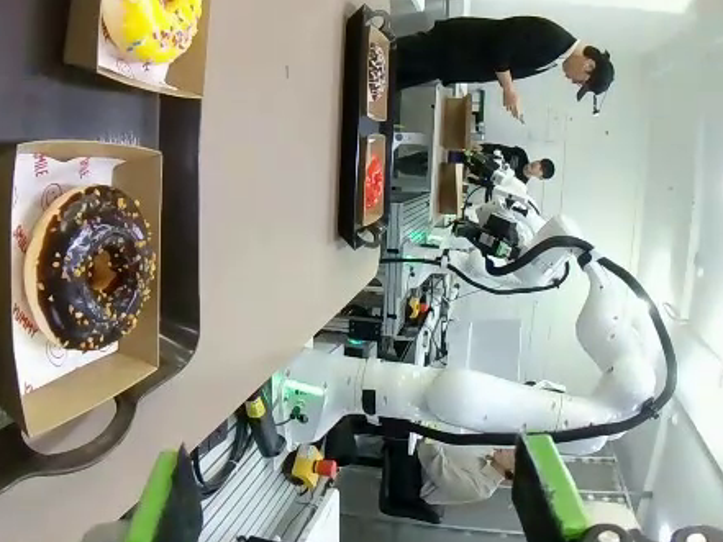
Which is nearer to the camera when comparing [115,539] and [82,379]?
[115,539]

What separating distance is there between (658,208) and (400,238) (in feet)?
9.046

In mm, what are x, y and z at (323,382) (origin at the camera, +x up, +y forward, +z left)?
(-214, 1127, 73)

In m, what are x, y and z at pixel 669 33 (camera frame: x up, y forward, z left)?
(1.819, 3.886, -2.362)

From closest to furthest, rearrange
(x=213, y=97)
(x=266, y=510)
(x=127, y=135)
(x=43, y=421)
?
(x=43, y=421) < (x=127, y=135) < (x=213, y=97) < (x=266, y=510)

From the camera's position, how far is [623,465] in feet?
15.903

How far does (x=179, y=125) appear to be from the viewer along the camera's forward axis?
1.363 feet

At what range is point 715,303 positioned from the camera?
3.276 metres

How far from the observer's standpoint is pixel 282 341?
73.2 cm

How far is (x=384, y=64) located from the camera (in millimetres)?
999

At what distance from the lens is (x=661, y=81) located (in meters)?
4.122

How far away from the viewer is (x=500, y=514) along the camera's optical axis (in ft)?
14.407

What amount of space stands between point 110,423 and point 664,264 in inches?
184.17

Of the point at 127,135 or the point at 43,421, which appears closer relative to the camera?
the point at 43,421

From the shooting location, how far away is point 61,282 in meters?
0.278

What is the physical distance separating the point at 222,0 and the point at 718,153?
3.753 meters

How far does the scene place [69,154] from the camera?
292 mm

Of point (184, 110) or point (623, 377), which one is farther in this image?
point (623, 377)

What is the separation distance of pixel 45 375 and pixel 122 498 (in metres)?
0.142

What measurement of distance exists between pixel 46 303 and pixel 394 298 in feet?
8.000

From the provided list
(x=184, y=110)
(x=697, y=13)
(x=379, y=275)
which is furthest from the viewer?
(x=697, y=13)

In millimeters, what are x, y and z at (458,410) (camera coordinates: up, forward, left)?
(-253, 1049, -175)

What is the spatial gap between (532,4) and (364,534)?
4239mm
